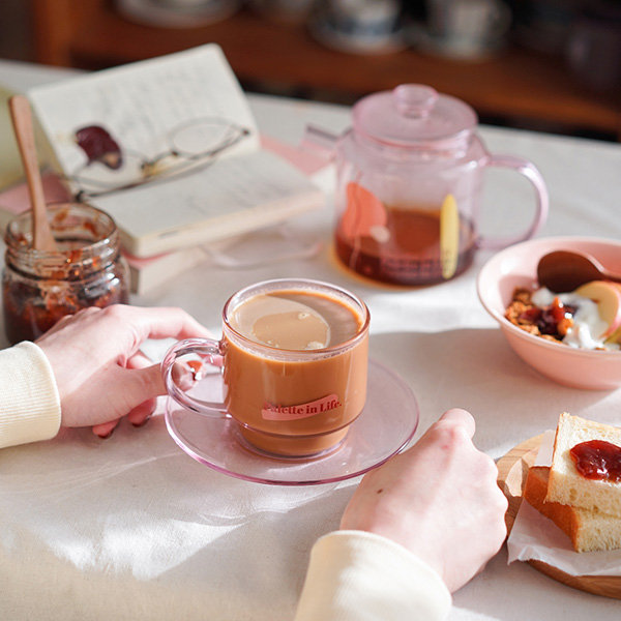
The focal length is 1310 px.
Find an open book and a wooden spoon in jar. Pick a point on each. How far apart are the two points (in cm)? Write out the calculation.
Open book: pixel (170, 152), depth ≈ 99.6 cm
Wooden spoon in jar: pixel (31, 172), depth ≈ 83.1 cm
Offset across the image ≈ 7.7 cm
Depth offset = 99.6 - 83.1 = 16.5 cm
Total distance = sqrt(offset across the image^2 + depth offset^2) = sqrt(7.7^2 + 16.5^2) = 18.2 cm
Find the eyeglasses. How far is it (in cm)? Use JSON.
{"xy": [146, 169], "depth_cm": 98.6}
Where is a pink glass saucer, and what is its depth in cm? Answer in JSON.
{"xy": [332, 467], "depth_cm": 75.0}
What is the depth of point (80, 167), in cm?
96.7
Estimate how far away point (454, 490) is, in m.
0.705
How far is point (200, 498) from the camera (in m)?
0.739
